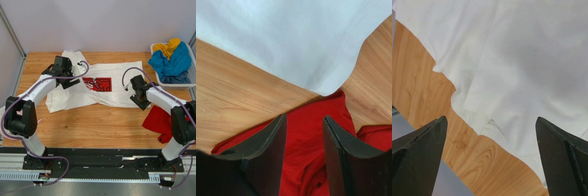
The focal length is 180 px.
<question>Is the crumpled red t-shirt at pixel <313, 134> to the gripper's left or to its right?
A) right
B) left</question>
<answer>A) right</answer>
